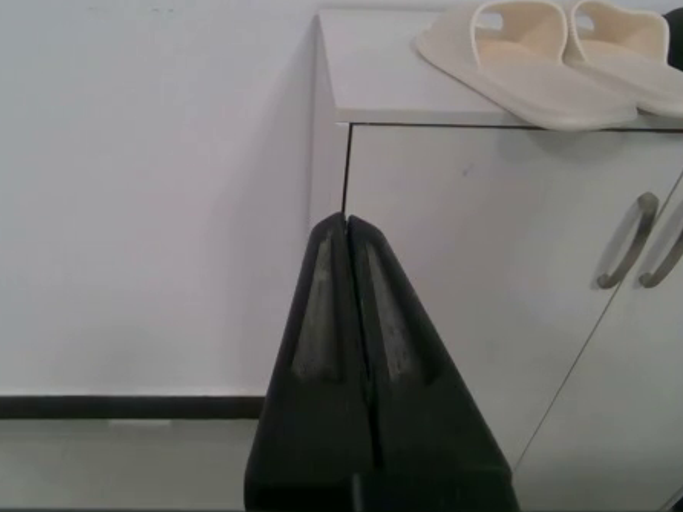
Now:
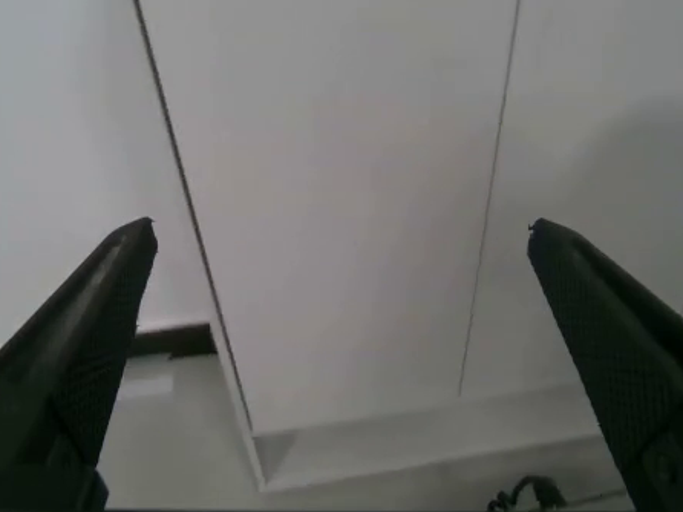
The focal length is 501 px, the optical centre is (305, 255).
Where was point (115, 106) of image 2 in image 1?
[238, 235]
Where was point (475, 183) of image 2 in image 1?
[543, 393]
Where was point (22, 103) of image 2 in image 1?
[162, 224]
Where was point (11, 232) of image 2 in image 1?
[121, 310]
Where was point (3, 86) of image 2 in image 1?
[151, 211]
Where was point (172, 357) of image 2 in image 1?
[233, 423]
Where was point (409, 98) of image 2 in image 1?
[511, 343]
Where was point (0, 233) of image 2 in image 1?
[112, 310]
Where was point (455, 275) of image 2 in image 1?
[509, 442]
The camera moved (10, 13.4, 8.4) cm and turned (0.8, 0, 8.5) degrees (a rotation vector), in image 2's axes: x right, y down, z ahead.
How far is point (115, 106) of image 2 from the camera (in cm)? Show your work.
In image 1: (238, 235)
Lens distortion: small
Without the rotation = (238, 235) rotated by (-0.8, 0, -8.5) degrees = (236, 252)
Shift in y = 252 − 106 = 146 px
Pixels from centre = 252 − 255 = -3 px
Depth = (focal length × move down − pixels from centre × move ahead) ÷ shift = (501 × 13.4 − (-3) × 8.4) ÷ 146 = (6713.4 − (-25.2)) ÷ 146 = 6738.6 ÷ 146 = 46.2 cm
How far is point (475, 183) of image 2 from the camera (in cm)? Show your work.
In image 1: (543, 393)
Lens distortion: small
Without the rotation = (543, 393) rotated by (-0.8, 0, -8.5) degrees = (562, 364)
Shift in y = 364 − 183 = 181 px
Pixels from centre = 364 − 255 = 109 px
Depth = (focal length × move down − pixels from centre × move ahead) ÷ shift = (501 × 13.4 − 109 × 8.4) ÷ 181 = (6713.4 − 915.6) ÷ 181 = 5797.8 ÷ 181 = 32.0 cm
